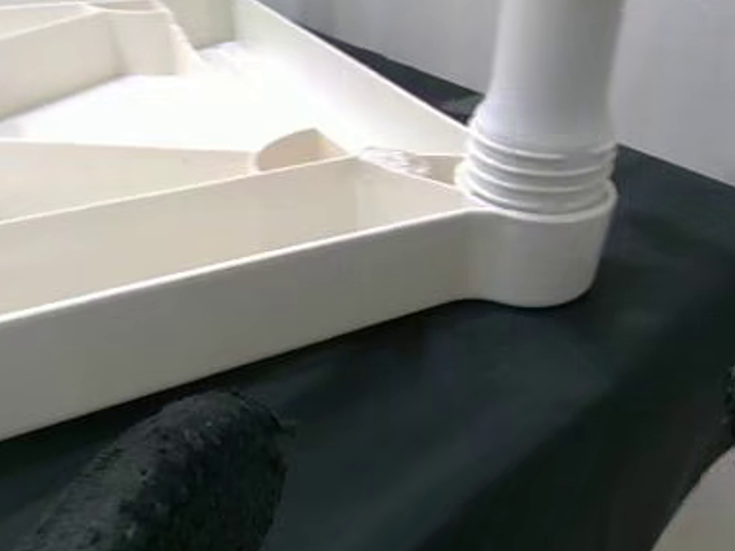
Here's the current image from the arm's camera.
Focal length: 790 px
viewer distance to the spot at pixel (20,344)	21.8 centimeters
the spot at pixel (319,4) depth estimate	67.8 centimeters
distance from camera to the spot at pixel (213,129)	42.1 centimeters
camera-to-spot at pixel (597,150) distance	27.8 centimeters
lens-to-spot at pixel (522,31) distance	26.4 centimeters
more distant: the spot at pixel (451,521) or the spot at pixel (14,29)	The spot at pixel (14,29)
